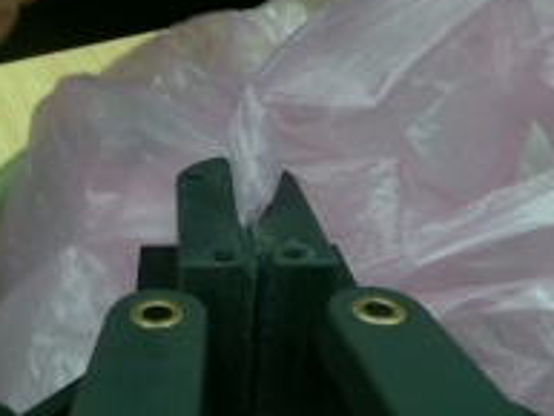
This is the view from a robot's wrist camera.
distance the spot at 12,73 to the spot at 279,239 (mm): 530
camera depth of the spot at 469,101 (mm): 148
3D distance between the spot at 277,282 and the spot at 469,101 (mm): 87
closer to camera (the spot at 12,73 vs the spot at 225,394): spot at 225,394
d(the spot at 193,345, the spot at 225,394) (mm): 19
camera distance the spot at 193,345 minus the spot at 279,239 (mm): -20
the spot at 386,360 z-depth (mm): 67
